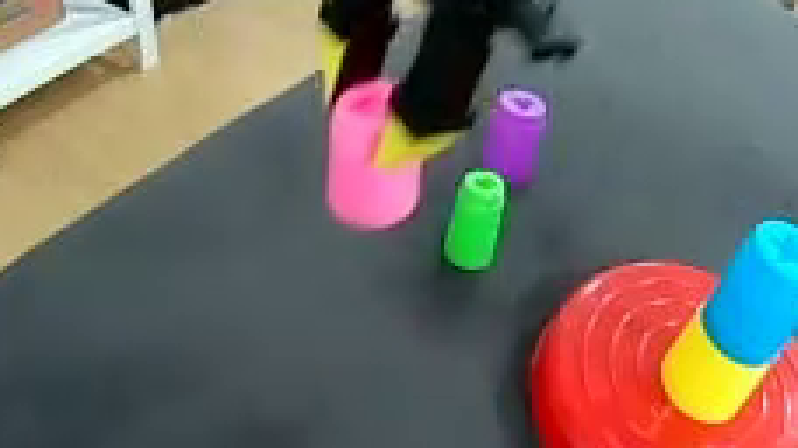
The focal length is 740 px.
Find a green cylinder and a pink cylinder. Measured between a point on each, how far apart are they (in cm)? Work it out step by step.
Green cylinder: pixel (481, 204), depth ~ 37.8 cm
Pink cylinder: pixel (372, 201), depth ~ 31.6 cm
Offset in the image plane ~ 6.6 cm
Depth offset = 37.8 - 31.6 = 6.2 cm
Total distance = sqrt(offset in the image plane**2 + depth offset**2) = sqrt(6.6**2 + 6.2**2) = 9.1 cm
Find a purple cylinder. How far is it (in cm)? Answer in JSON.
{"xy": [519, 113], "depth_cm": 42.1}
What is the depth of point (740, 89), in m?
0.553
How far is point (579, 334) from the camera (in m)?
0.358
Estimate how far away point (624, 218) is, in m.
0.444
